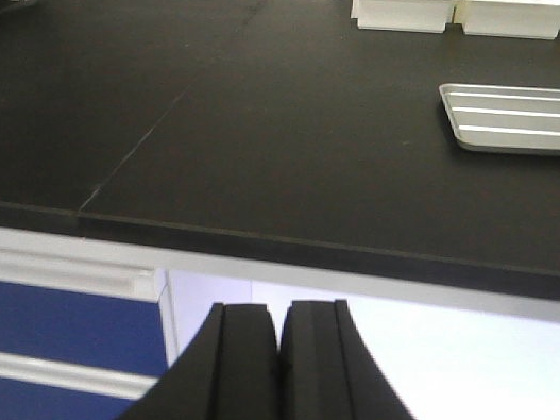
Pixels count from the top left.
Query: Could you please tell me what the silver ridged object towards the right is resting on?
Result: The dark tabletop
Query: Estimate the distance that separates the point at (318,210) and the point at (496,404). Give it in m. Just the number.
Result: 0.915
Query: Is the tray at (546,121) nearer the camera than the point at (496,404) is? (yes/no)
Result: yes
Query: How far from the tray at (546,121) is the point at (102,270)? Give it in m. Just the number.
Result: 0.446
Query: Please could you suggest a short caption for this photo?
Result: Gripper facing a black-topped workbench
Query: Roughly how far is the point at (166,278) from the point at (24,346) in the actual scene? Give it in m. Just the number.
Result: 0.193
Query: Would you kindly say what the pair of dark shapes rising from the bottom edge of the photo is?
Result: They appear to be the fingers of the gripper that carries the camera.
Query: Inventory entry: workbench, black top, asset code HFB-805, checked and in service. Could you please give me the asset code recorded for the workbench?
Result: HFB-805
